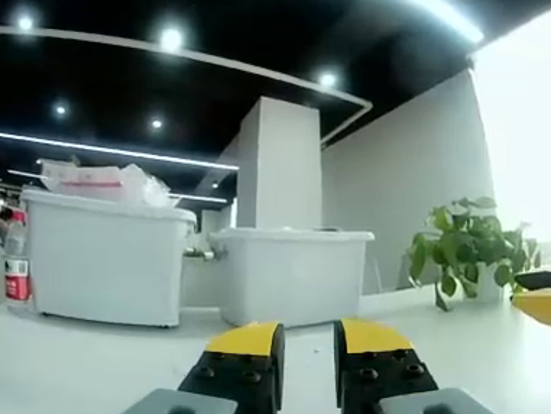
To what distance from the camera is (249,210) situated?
10.266 ft

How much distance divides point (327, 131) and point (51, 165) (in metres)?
3.950

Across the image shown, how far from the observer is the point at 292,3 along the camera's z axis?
2.110 m

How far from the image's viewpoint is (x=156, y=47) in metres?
2.361

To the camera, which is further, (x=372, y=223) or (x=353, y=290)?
(x=372, y=223)

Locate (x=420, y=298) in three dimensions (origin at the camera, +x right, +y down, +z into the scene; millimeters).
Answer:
(524, 355, 1009)

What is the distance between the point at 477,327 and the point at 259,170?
2.643 m

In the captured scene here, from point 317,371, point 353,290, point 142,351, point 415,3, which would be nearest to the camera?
point 317,371

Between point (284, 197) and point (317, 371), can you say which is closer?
point (317, 371)

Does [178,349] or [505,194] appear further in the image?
[505,194]

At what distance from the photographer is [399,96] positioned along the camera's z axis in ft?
10.219

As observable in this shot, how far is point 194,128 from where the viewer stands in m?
4.165

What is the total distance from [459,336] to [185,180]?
5659 millimetres

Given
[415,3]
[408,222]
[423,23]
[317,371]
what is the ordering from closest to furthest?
[317,371]
[415,3]
[423,23]
[408,222]

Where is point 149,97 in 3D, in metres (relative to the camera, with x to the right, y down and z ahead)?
(-1.623, -1.321, 3.447)

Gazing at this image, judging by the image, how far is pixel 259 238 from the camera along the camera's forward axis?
0.669 meters

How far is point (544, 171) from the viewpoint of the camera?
1599 millimetres

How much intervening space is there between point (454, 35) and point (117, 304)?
3118 mm

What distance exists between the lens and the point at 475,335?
1.513 feet

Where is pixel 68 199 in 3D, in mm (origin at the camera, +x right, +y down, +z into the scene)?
(-444, -4, 544)

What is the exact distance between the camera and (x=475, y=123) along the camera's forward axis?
2216 mm

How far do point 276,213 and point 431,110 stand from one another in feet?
6.288

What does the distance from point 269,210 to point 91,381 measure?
2.695m
